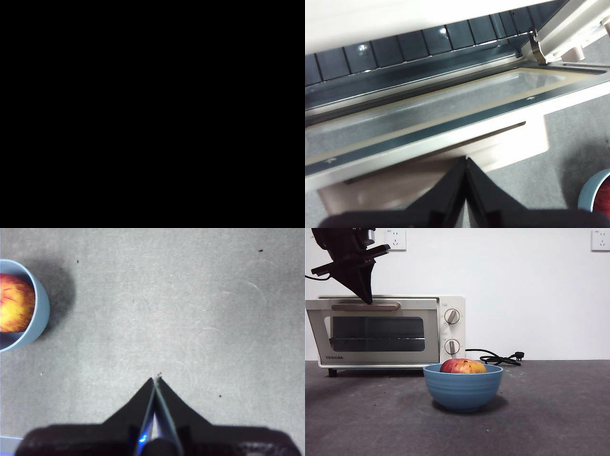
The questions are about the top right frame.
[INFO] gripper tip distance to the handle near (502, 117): 0.036 m.
